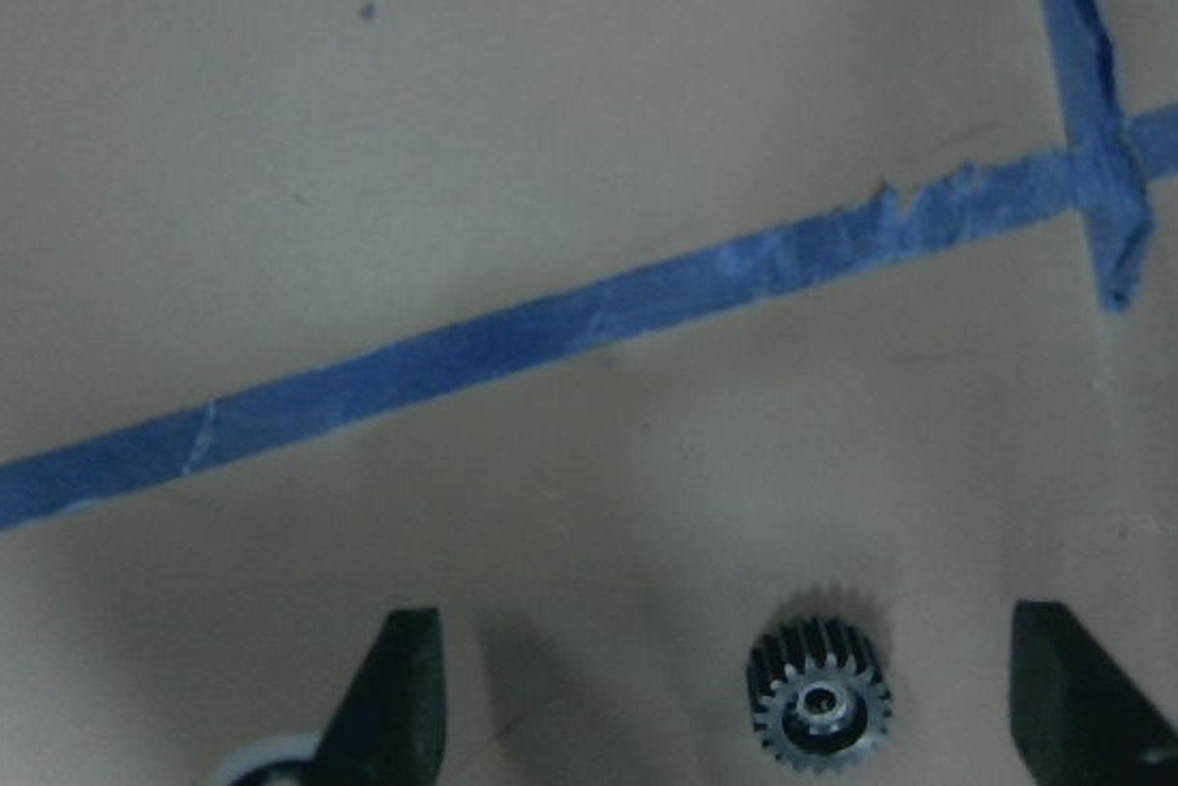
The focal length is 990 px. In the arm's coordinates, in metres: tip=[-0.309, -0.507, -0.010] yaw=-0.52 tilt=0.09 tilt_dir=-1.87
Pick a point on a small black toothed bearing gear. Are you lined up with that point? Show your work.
Small black toothed bearing gear: at (817, 688)
Spot straight below the gripper: (720, 631)
Gap right in the picture ≈ 0.015 m
Gap up in the picture ≈ -0.008 m
Picture right, in the arm's axes = (cos(yaw), sin(yaw)) = (cos(-0.52), sin(-0.52)) = (0.868, -0.497)
Picture up, in the arm's axes = (-sin(yaw), cos(yaw)) = (0.497, 0.868)
Move = gap right × picture right + gap up × picture up = 0.015 × (0.868, -0.497) + (-0.008) × (0.497, 0.868) = (0.009, -0.014) m
Goal = tip + move = (-0.309, -0.507) + (0.009, -0.014) = (-0.300, -0.521) m
Distance to move = √(0.009² + (-0.014)²) = 0.017 m
Lined up (within 0.02 m)? 0.017 < 0.02, so yes
